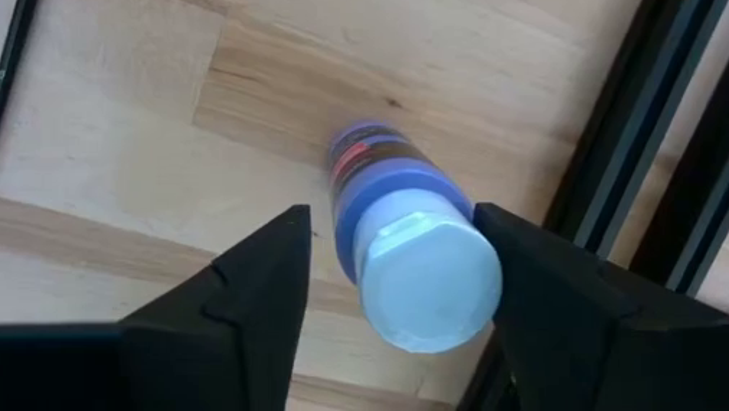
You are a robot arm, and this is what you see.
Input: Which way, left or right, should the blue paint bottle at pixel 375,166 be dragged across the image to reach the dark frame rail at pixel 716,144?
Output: right
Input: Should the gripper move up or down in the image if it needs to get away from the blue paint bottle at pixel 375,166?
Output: down
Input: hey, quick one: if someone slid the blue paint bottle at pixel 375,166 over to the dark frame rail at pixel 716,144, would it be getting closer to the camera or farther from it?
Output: farther
